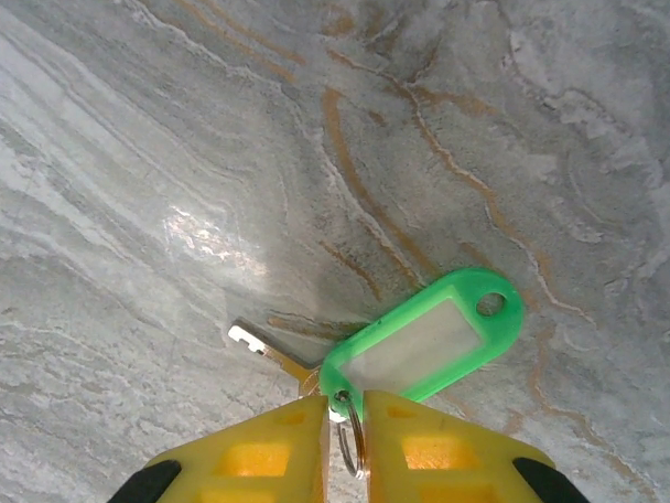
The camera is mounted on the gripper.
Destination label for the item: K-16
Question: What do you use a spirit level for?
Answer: A spirit level is used to check whether a surface is perfectly horizontal or vertical.

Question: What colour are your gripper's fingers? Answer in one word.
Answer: Yellow

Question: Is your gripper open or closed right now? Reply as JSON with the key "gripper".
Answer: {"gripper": "closed"}

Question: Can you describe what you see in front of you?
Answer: I see a key with a green plastic tag, joined by a metal ring, on a grey stone-patterned surface with white and brown veins. My gripper's fingers are at the bottom of the view, right by the ring. A bright patch of light reflects off the surface to the left.

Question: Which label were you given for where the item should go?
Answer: Label K-16

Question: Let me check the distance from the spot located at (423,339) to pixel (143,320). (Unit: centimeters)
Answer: About 6.4 centimeters.

